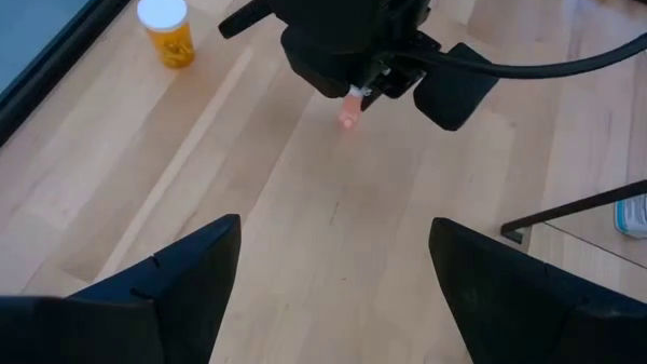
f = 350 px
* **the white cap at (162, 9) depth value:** 330mm
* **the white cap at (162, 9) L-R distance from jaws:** left by 147mm
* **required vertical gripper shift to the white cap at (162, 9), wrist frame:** up by 89mm
